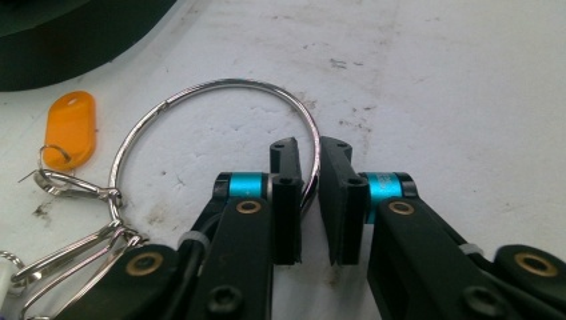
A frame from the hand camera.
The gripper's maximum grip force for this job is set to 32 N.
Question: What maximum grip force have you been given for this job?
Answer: My maximum grip force for this job is 32 N.

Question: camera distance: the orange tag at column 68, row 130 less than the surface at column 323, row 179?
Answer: no

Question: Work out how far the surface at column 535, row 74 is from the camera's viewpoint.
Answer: 5.0 inches

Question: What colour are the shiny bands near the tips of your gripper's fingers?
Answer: They are bright blue.

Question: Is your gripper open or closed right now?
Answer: Slightly open, nearly closed.

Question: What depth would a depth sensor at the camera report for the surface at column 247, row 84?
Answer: 5.5 inches

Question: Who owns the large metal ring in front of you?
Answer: Can't tell from the photo.

